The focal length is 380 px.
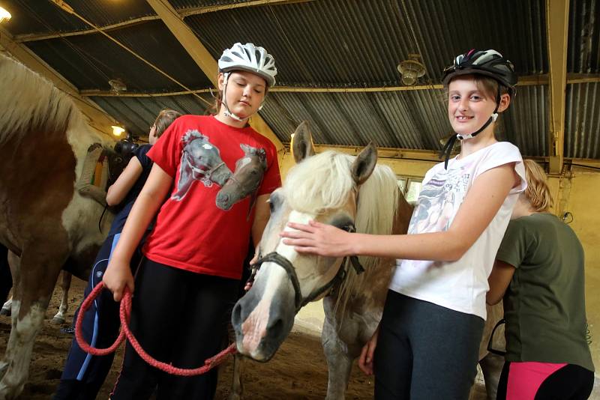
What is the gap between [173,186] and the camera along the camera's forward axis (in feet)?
4.93

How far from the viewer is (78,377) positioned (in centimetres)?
154

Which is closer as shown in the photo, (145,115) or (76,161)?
(76,161)

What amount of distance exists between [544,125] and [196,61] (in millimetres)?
5835

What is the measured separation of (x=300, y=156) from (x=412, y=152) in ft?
21.4

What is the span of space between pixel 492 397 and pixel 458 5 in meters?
4.13

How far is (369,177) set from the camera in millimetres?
1481

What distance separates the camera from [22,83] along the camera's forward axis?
88.0 inches

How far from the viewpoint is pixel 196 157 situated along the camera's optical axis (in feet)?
4.69

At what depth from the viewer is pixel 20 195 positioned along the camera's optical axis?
2.15 metres

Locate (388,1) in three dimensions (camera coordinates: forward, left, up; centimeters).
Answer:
(476, -110, 248)

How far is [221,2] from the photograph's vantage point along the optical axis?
5750 millimetres

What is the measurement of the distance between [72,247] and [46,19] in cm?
766

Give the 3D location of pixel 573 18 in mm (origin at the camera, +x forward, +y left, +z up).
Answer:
(4191, -3009, 2002)

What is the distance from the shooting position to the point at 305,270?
1.16 metres

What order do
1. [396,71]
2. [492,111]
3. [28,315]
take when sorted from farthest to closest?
[396,71] > [28,315] > [492,111]

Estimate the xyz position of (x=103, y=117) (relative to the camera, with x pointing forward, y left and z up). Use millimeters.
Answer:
(10641, 5501, 2316)

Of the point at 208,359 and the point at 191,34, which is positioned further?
the point at 191,34

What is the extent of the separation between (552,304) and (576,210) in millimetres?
6028

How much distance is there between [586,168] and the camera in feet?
20.9

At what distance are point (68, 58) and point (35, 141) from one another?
815 cm

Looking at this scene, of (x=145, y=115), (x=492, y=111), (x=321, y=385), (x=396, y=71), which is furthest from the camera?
(x=145, y=115)

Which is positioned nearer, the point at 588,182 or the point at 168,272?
the point at 168,272
